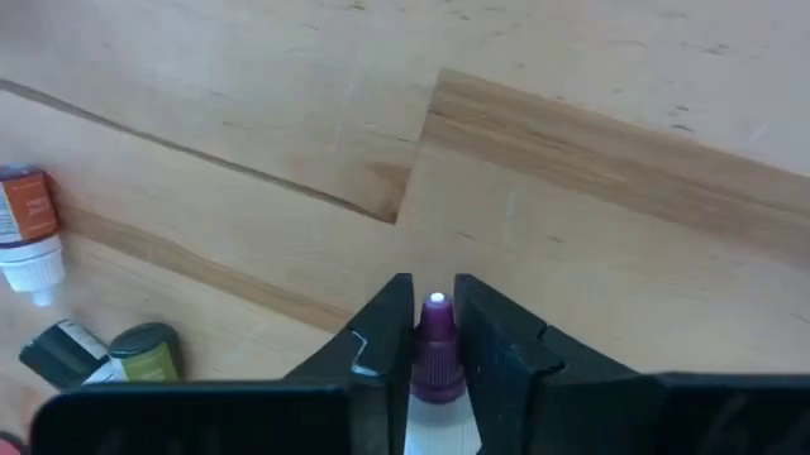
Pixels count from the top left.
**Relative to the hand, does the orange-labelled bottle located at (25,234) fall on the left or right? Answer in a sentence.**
With the gripper as reference, the orange-labelled bottle located at (25,234) sits to the left.

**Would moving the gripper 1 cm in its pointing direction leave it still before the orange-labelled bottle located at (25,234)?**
yes

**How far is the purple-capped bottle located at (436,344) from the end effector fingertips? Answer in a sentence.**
The purple-capped bottle located at (436,344) lies roughly 1.8 cm from the fingertips.

